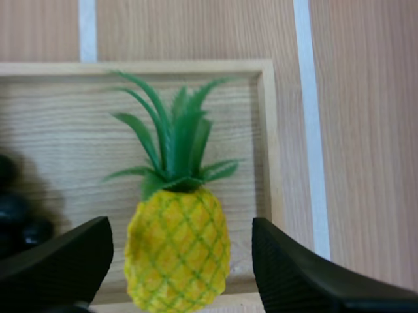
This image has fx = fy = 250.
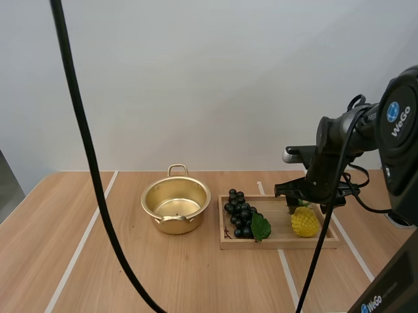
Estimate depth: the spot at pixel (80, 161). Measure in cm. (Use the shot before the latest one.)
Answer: About 17.3 centimetres.
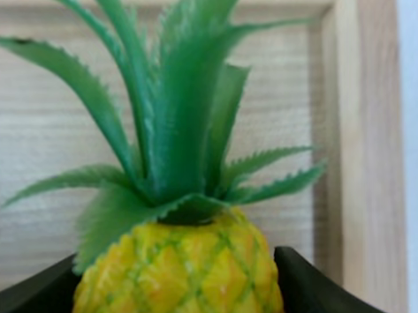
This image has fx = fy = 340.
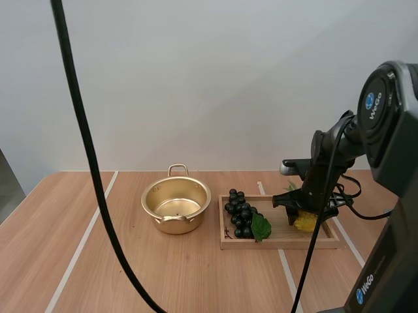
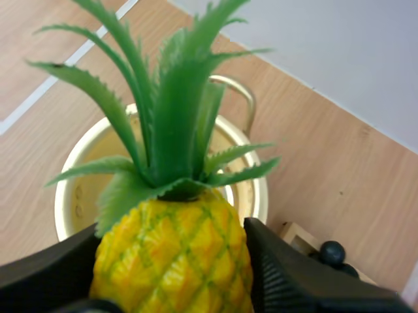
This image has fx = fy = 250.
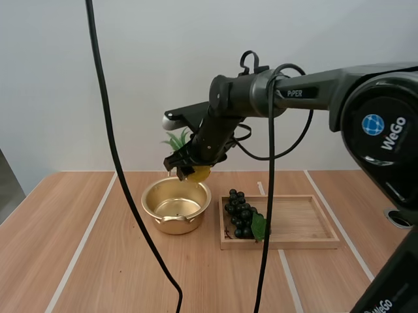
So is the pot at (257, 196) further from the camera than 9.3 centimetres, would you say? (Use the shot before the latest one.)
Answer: Yes.
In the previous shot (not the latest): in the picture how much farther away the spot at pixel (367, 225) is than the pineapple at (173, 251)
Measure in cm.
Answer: About 18.0 centimetres.
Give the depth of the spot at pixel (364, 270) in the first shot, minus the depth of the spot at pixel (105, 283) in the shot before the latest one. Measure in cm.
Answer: 11.0 centimetres.
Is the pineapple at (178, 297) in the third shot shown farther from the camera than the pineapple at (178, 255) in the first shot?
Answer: No.
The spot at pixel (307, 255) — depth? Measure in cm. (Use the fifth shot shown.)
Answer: About 24.1 centimetres.
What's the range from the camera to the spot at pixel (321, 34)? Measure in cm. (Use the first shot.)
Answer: About 19.6 centimetres.
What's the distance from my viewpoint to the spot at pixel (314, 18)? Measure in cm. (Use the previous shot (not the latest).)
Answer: About 32.7 centimetres.
